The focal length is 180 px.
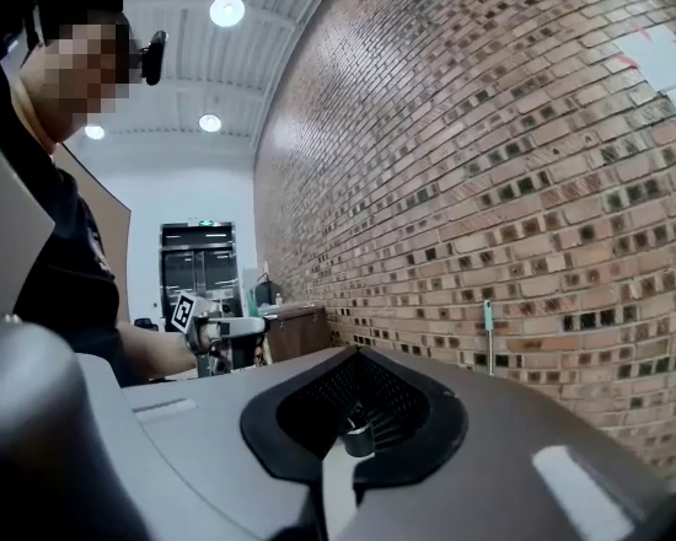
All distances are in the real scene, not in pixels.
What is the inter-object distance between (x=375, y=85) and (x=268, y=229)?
112.73 inches

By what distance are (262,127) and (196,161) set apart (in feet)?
6.840

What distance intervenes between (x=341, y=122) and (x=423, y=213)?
97.9cm

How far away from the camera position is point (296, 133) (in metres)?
1.844

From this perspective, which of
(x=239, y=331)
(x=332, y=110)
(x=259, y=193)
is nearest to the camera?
(x=239, y=331)

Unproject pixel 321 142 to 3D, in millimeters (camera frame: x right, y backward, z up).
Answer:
(-161, -1352, 1067)

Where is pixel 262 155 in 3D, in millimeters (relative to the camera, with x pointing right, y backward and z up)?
(-1842, -3808, 2661)

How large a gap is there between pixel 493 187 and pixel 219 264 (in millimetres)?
5231

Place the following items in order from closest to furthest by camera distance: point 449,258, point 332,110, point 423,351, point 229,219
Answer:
point 449,258 → point 423,351 → point 332,110 → point 229,219

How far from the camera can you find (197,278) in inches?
159.39

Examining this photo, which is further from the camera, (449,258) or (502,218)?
(449,258)

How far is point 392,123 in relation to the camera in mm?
731

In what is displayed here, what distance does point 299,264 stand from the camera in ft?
6.413

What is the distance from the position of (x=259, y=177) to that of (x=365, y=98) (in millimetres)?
3889

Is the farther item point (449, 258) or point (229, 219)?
point (229, 219)

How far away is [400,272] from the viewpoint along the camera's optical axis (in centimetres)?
82.4

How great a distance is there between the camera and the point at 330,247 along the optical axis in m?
1.358

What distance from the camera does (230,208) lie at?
4514 mm

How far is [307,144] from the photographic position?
1.579 m

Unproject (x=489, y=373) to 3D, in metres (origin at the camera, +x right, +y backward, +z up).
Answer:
(0.506, -0.473, -0.366)

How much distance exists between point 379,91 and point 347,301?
4.307ft

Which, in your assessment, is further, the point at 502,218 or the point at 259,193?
the point at 259,193

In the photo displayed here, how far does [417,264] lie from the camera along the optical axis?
74.1cm
